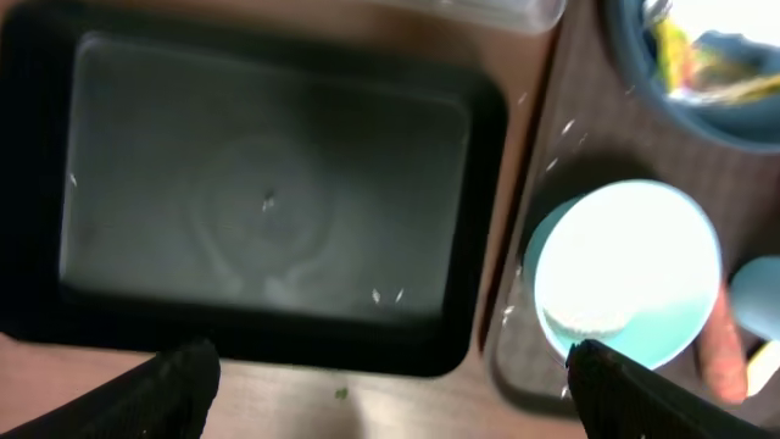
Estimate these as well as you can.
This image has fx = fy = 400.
**Question:** How far should the hand move laterally to line up with the white bowl at [628, 274]? Reply in plain English.
**Answer:** Seen from the wrist camera, the white bowl at [628, 274] is offset from the fingertips by 17.3 cm right.

**Question:** How far apart are the jaw tips and the black tray at [269, 209]? Reply in plain English.
**Answer:** Distance from the fingertips to the black tray at [269, 209]: 18.0 cm.

**Question:** What's the range from the camera to the white bowl at [628, 274]? Reply in plain English.
**Answer:** In this image, the depth of the white bowl at [628, 274] is roughly 28.9 cm.

